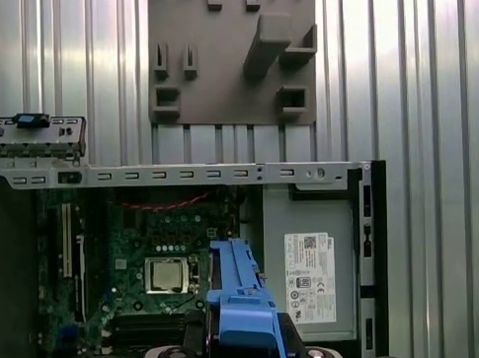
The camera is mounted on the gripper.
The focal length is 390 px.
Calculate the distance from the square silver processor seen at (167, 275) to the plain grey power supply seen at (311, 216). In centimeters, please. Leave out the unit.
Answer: 20.8
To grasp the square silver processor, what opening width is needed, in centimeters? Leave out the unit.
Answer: 5.2
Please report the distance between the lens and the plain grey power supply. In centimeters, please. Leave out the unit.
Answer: 33.4
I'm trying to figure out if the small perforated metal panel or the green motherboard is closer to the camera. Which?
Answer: small perforated metal panel
